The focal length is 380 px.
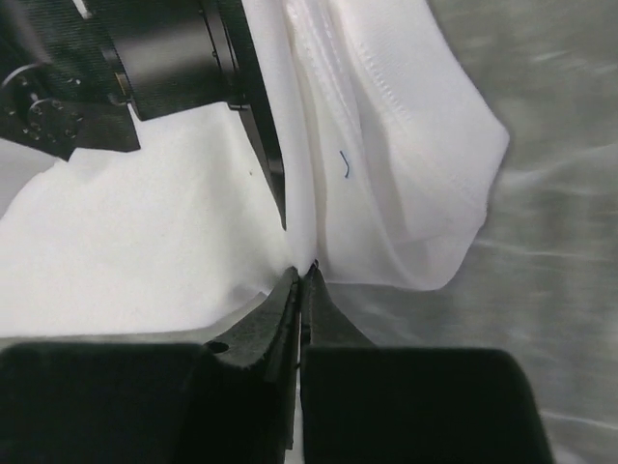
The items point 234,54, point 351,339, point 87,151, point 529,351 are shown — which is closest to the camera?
point 351,339

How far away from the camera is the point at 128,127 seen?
11.8cm

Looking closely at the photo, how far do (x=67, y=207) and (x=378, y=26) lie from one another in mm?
125

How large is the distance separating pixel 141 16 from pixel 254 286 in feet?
0.323

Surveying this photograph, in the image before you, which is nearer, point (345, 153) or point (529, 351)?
point (345, 153)

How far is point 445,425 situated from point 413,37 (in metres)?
0.106

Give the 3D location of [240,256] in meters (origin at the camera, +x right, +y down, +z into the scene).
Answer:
(-0.030, 0.010, 0.149)

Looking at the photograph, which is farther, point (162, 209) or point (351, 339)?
point (162, 209)

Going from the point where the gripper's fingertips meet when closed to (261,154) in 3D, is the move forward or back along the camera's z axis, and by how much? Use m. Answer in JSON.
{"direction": "back", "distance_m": 0.027}

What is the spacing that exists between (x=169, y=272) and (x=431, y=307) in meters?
0.106

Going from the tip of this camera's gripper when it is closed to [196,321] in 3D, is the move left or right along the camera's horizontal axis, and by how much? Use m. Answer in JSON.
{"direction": "left", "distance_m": 0.046}

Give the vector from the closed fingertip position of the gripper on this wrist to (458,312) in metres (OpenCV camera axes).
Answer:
(0.062, 0.014, 0.001)

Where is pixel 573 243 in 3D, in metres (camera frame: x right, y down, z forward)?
(0.088, 0.004, 0.129)

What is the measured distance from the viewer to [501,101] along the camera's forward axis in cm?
11.3

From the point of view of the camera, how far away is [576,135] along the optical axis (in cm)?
11.3

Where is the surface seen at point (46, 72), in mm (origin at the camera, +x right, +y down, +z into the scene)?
(-77, -45, 107)

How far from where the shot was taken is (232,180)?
13.6 cm

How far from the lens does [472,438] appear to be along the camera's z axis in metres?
0.030

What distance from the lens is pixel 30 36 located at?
10.3 cm

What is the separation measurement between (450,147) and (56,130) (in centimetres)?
12.3

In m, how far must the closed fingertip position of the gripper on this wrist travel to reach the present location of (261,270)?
0.017

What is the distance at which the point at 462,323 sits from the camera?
152 mm

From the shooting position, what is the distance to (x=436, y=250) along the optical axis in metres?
0.138

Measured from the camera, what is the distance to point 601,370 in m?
0.150

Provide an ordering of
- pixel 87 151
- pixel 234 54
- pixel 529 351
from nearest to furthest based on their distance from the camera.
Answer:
pixel 234 54, pixel 87 151, pixel 529 351

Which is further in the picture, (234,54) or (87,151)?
(87,151)
